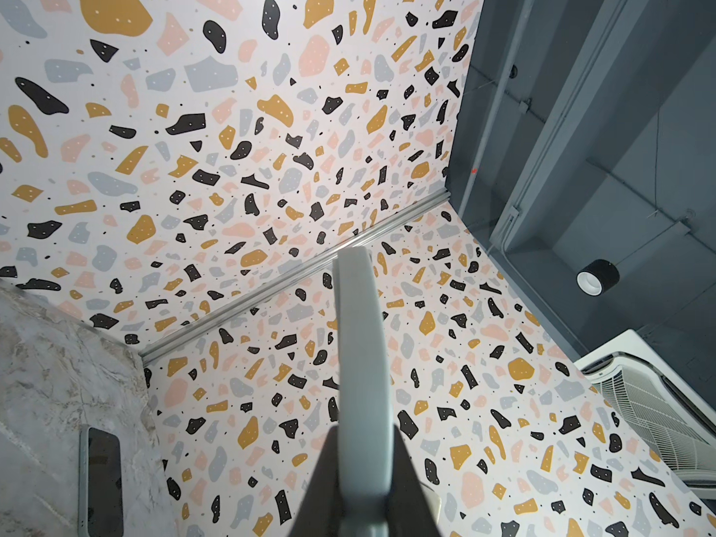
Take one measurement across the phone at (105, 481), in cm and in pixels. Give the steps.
Actual span ~ 5.9 cm
Opposite edges: (79, 481), (121, 481)
Span in the image = 121 - 79 = 42 px
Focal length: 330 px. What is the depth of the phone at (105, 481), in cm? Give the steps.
Distance from the camera = focal length * actual span / span in the image = 330 * 5.9 / 42 = 46.4 cm
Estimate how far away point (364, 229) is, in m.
0.972
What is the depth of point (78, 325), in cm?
64.1
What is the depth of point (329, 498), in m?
0.067
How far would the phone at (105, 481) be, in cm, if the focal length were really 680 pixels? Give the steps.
Distance from the camera = focal length * actual span / span in the image = 680 * 5.9 / 42 = 95.5 cm
